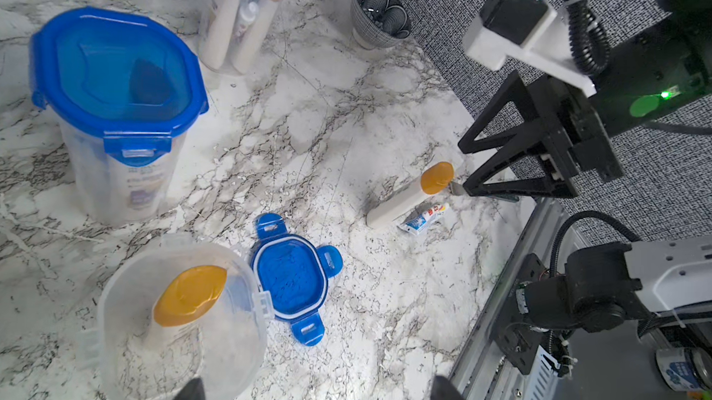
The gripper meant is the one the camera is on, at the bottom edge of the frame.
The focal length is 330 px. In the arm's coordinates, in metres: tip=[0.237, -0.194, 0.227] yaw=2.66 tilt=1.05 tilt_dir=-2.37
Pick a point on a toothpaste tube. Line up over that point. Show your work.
Toothpaste tube: at (418, 223)
Where the gripper would land: (181, 396)
Offset right in the image ≈ 0.266 m
Offset up in the image ≈ 0.189 m
Image right, in the arm's axes = (cos(yaw), sin(yaw)) = (cos(2.66), sin(2.66)) = (-0.886, 0.463)
Image up, in the arm's axes = (-sin(yaw), cos(yaw)) = (-0.463, -0.886)
Move = offset right × image right + offset up × image up = 0.266 × (-0.886, 0.463) + 0.189 × (-0.463, -0.886) = (-0.323, -0.044) m
New position = tip + move = (0.237, -0.194) + (-0.323, -0.044) = (-0.086, -0.238) m
Distance to move = √((-0.323)² + (-0.044)²) = 0.326 m
Lined up already (within 0.02 m)? 0.326 ≥ 0.02, so no
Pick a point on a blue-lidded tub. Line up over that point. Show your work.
Blue-lidded tub: at (116, 74)
Where the gripper would land: (181, 396)
Offset right in the image ≈ -0.083 m
Offset up in the image ≈ 0.146 m
Image right, in the arm's axes = (cos(yaw), sin(yaw)) = (cos(2.66), sin(2.66)) = (-0.886, 0.463)
Image up, in the arm's axes = (-sin(yaw), cos(yaw)) = (-0.463, -0.886)
Move = offset right × image right + offset up × image up = -0.083 × (-0.886, 0.463) + 0.146 × (-0.463, -0.886) = (0.006, -0.168) m
New position = tip + move = (0.237, -0.194) + (0.006, -0.168) = (0.243, -0.362) m
Distance to move = √(0.006² + (-0.168)²) = 0.168 m
Lined up already (within 0.02 m)? 0.168 ≥ 0.02, so no
